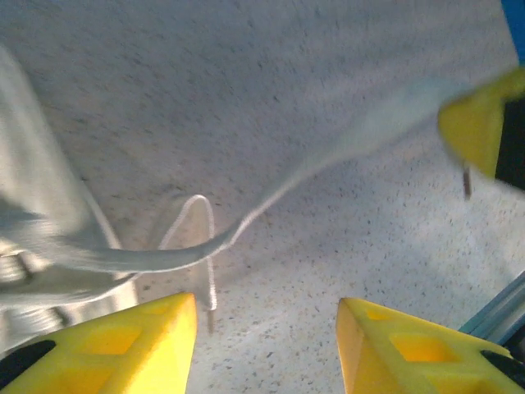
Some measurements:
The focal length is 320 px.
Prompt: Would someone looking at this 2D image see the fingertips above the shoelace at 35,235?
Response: no

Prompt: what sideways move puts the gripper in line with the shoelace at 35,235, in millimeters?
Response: 105 to the left

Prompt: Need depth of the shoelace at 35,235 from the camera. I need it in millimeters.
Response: 143

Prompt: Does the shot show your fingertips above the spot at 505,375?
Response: yes

